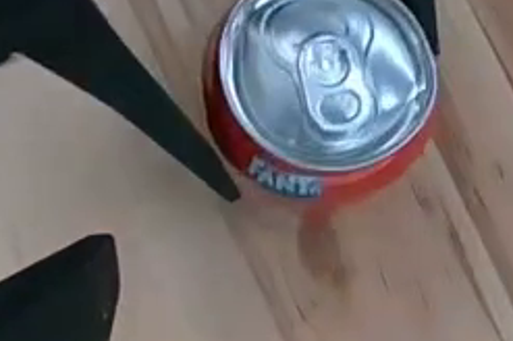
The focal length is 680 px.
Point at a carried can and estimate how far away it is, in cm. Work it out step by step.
Position in the image: (318, 75)
Edge pixels: (204, 88), (437, 88)
Size in pixels = 437 − 204 = 233 px
Actual size ≈ 5.9 cm
Depth = focal length × actual size ÷ size in pixels = 680 × 5.9 ÷ 233 = 17.2 cm
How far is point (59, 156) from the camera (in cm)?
28.2
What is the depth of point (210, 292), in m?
0.28
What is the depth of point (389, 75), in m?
0.17
